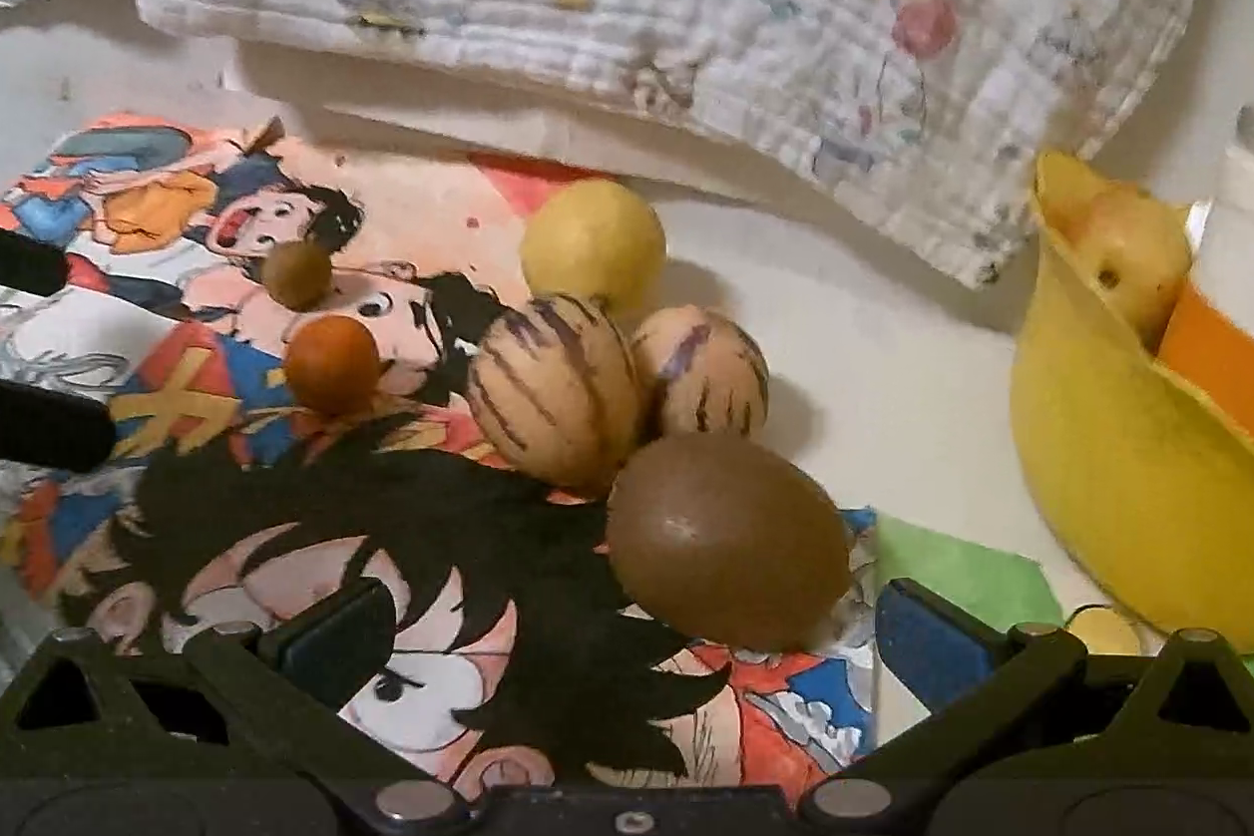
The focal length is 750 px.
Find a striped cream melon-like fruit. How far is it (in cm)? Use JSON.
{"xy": [552, 386], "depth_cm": 19.9}
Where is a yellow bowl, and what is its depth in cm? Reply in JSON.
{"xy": [1166, 503], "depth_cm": 17.1}
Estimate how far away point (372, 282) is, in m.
0.296
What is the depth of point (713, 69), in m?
0.273
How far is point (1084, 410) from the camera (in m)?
0.196
